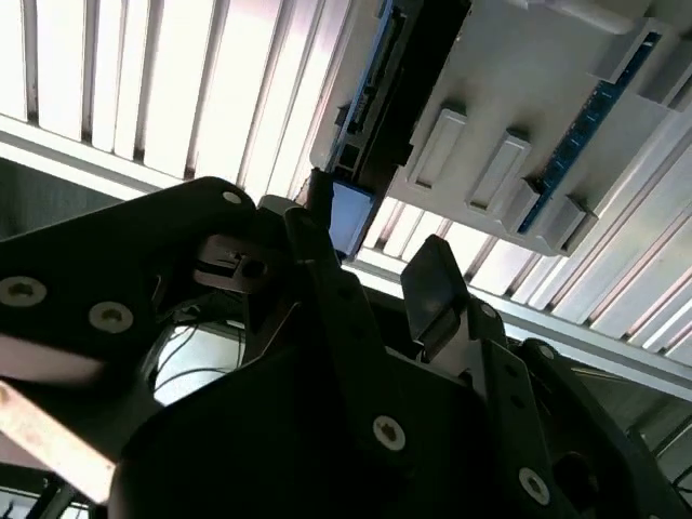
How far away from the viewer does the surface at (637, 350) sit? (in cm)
38.1 centimetres
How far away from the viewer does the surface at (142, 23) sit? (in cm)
27.5 centimetres
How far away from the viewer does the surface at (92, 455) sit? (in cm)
6.0 centimetres
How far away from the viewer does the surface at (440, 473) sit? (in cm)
7.1 centimetres
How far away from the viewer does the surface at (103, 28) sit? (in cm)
27.9 centimetres
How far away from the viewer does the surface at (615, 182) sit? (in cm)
30.1 centimetres
